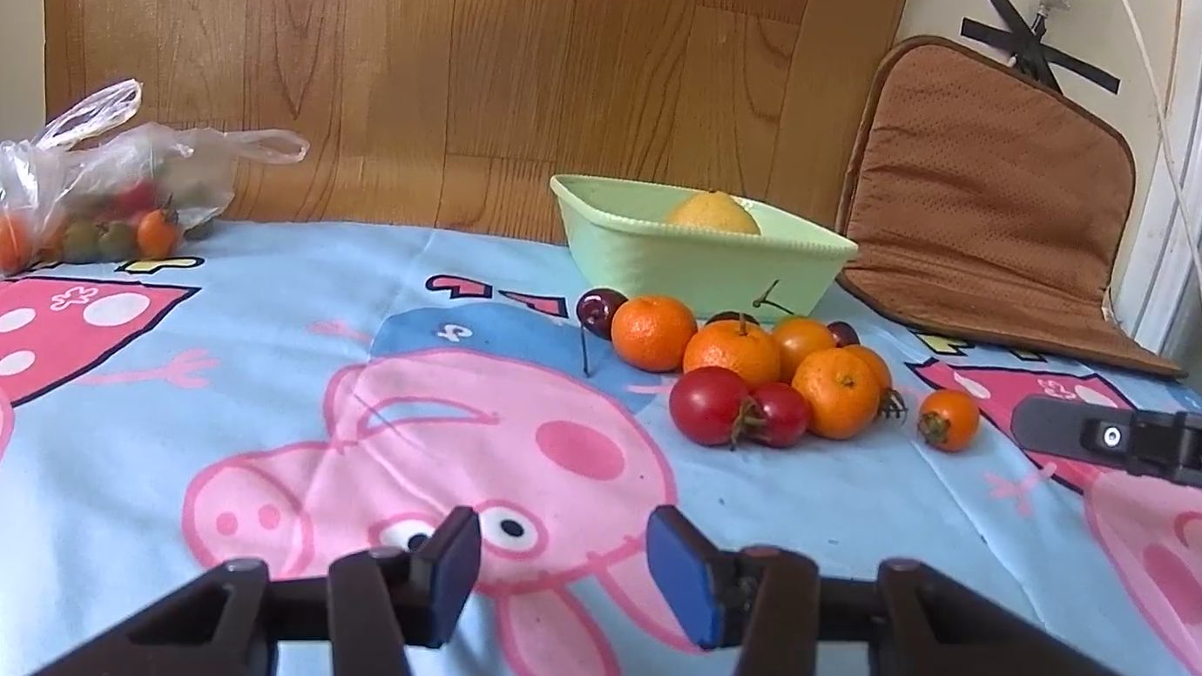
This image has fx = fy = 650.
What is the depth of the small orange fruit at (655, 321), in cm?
29.5
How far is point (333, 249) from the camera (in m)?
0.39
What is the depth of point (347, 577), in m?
0.09
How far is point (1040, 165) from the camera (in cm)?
47.5
